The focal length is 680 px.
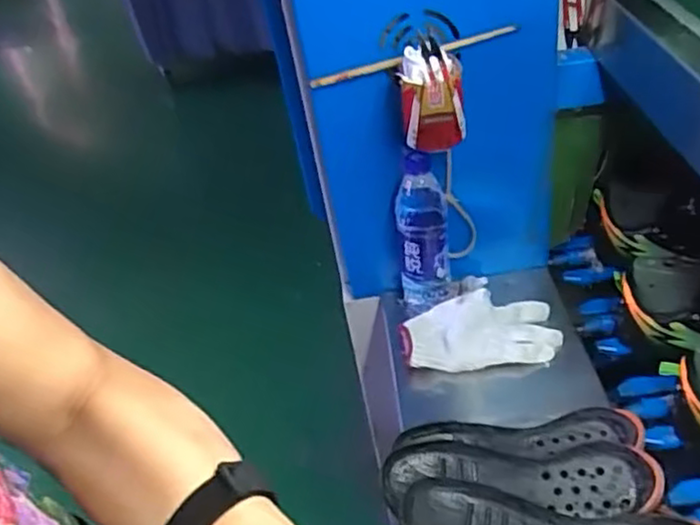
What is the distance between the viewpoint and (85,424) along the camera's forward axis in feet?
1.28

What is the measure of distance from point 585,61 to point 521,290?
0.33 meters

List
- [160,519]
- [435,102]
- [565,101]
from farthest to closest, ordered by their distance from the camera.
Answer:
1. [565,101]
2. [435,102]
3. [160,519]

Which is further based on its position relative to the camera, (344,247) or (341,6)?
(341,6)

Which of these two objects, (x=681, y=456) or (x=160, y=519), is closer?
(x=160, y=519)

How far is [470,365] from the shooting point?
0.80 meters

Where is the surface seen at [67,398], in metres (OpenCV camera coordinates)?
(-0.150, 0.072, 0.390)

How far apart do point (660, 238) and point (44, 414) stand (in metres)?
0.75

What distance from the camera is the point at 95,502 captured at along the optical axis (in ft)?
1.25

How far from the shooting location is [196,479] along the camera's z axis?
0.38m

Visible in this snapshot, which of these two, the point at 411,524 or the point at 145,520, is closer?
the point at 145,520

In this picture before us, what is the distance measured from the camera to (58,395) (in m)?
0.39

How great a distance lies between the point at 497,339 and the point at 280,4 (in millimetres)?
458

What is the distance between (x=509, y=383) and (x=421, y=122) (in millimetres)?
374

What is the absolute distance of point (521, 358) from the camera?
2.614 feet

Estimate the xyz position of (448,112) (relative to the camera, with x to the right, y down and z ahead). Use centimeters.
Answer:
(10.3, -15.6, 69.0)

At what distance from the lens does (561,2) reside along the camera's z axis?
28.66 inches

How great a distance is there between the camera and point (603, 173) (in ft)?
2.89

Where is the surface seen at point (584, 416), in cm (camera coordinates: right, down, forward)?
(24.4, 15.9, 69.2)

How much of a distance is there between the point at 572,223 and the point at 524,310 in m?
0.21

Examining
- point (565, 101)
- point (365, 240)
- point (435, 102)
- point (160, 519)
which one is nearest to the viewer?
point (160, 519)

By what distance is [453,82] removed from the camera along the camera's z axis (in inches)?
27.21

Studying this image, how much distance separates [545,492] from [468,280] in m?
0.35
